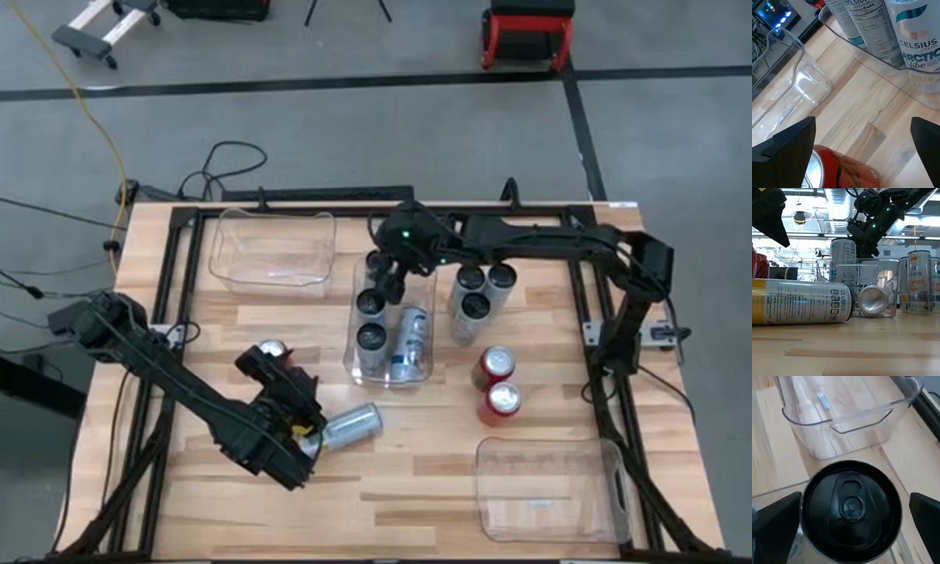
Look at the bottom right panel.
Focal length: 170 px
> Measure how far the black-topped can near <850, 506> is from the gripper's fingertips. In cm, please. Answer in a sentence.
I'd put it at 1.0 cm.
